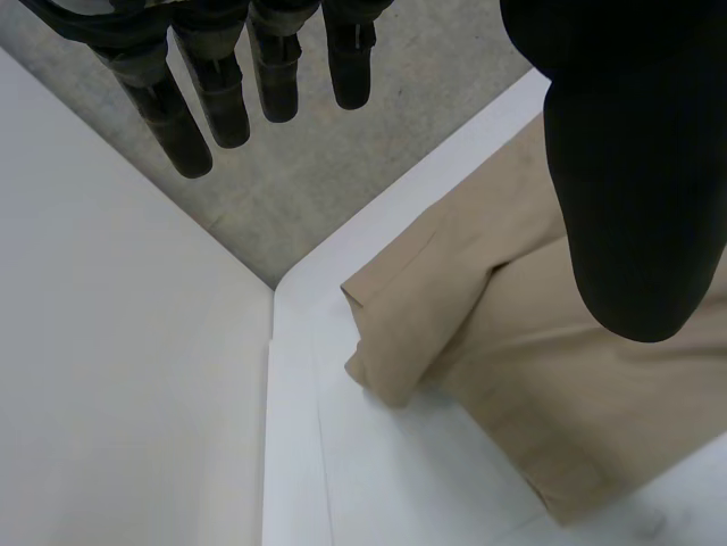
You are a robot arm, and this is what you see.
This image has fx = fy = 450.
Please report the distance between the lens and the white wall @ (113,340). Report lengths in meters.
0.376 meters
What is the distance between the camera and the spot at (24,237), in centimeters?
36.9 centimeters
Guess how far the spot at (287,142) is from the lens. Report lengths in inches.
25.6 inches
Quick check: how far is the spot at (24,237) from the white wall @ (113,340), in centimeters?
11.3 centimeters
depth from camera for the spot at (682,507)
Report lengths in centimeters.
19.8 centimeters
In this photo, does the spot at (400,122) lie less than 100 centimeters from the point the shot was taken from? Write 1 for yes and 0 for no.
1
